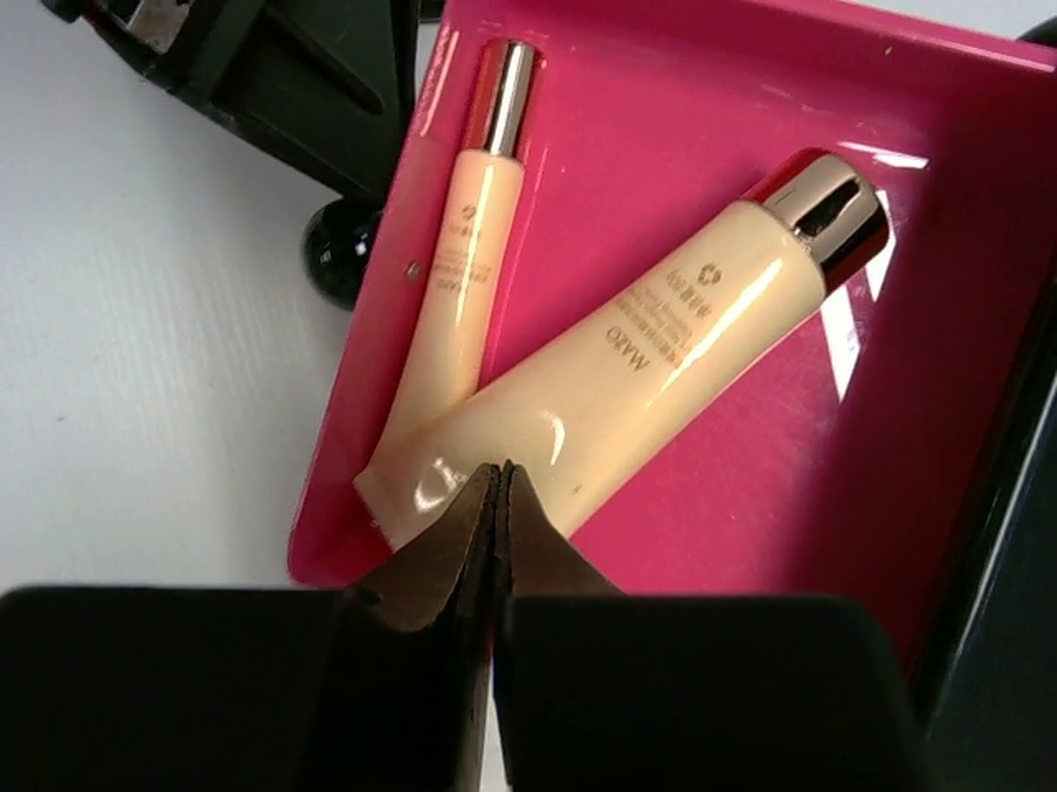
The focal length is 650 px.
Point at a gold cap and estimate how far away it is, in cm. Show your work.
Location: (507, 65)
Edge pixels: (488, 151), (512, 41)
Apparent size = √((512 - 488)² + (151 - 41)²) = 113 px
Physical size ≈ 2.8 cm
Distance = focal length × physical size / apparent size = 650 × 2.8 / 113 = 16.1 cm
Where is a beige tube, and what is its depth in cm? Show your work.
Location: (585, 411)
Edge pixels: (594, 314), (677, 431)
Apparent size = √((677 - 594)² + (431 - 314)²) = 143 px
Physical size ≈ 3.6 cm
Distance = focal length × physical size / apparent size = 650 × 3.6 / 143 = 16.4 cm
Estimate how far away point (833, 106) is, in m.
0.164
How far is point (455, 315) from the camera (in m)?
0.171
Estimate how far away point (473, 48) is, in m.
0.165
